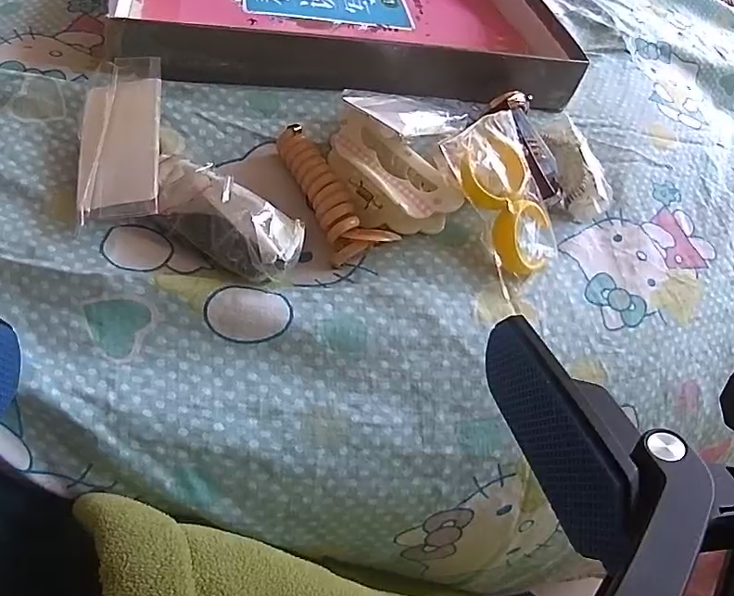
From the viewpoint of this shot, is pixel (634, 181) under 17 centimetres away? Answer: no
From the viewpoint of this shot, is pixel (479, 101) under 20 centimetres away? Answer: no
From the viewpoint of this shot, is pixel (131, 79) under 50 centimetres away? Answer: yes
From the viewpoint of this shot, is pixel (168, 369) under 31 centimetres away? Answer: yes
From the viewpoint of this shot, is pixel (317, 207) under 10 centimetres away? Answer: no
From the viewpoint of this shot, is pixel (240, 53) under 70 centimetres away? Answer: yes
